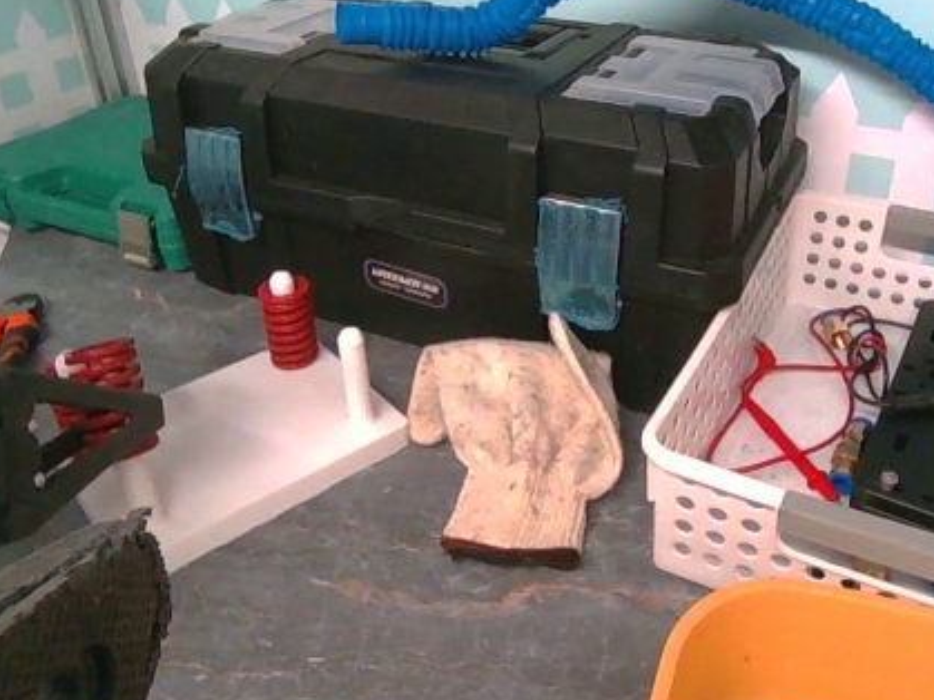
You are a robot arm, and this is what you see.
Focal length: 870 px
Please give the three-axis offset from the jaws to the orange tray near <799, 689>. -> 9.7 cm right, then 23.1 cm down, then 15.6 cm forward
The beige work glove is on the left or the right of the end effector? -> left
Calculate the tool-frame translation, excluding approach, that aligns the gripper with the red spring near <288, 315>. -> 15.7 cm left, then 18.7 cm down
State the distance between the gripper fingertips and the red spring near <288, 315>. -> 43.9 cm
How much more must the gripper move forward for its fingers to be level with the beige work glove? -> 28.9 cm
